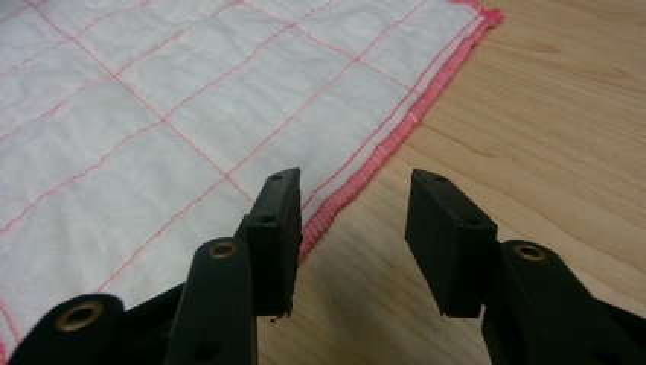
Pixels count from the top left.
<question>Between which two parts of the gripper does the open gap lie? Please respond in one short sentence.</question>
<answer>The open gap lies between the two black fingers of the gripper.</answer>
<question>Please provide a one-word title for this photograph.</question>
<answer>Stitching</answer>
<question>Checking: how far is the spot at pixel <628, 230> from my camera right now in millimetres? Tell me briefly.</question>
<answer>125 mm.</answer>
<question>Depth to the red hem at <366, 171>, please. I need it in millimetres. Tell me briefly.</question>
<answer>The camera is 140 mm from the red hem at <366, 171>.</answer>
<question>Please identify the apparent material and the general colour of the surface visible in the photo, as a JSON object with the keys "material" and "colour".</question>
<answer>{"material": "wood grain", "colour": "light brown"}</answer>
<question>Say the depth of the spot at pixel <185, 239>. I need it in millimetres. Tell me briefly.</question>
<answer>Close to 123 mm.</answer>
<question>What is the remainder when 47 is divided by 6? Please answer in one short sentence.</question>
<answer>The remainder is 5.</answer>
